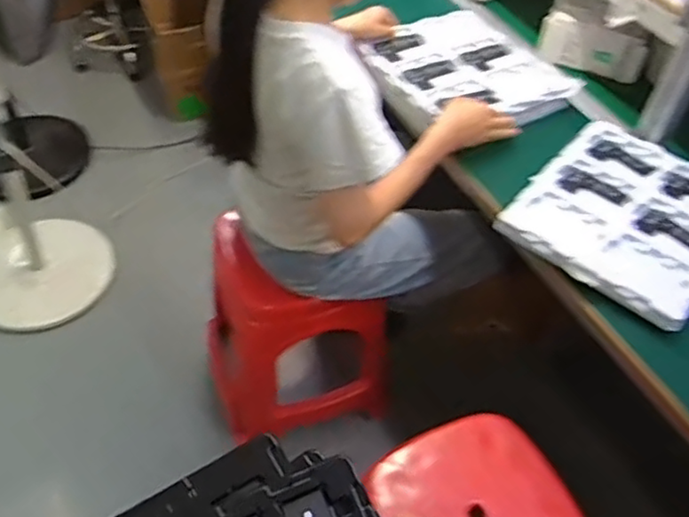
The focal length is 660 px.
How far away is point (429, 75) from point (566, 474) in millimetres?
1061

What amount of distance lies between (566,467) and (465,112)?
1.019m

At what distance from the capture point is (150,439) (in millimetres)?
1607

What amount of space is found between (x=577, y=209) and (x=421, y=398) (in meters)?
0.749

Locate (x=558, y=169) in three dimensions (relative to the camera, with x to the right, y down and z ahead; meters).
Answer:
(0.343, -0.143, 1.065)

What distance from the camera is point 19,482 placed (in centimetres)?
149.5

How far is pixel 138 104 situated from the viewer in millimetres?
2201

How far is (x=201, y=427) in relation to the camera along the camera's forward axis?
5.340 ft

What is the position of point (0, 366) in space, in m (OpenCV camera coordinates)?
(-0.807, 0.253, 1.555)

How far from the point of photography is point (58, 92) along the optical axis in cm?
214.6

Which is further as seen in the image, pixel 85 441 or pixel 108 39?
pixel 108 39

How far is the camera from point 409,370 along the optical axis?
157.8 cm

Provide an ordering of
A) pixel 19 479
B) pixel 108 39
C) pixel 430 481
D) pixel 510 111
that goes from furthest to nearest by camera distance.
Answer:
pixel 108 39, pixel 19 479, pixel 510 111, pixel 430 481

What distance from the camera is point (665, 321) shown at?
871 mm

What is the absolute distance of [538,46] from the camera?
1316mm

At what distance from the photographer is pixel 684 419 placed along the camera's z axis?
82.9cm

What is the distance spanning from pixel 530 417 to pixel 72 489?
1106 millimetres

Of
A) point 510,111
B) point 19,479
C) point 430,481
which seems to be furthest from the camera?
point 19,479

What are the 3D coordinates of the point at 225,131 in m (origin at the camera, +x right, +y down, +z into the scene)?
(-0.186, -0.200, 1.041)

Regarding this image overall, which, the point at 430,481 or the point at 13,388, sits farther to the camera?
the point at 13,388

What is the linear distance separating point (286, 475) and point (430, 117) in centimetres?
72.2

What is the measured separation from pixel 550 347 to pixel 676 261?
2.177 feet
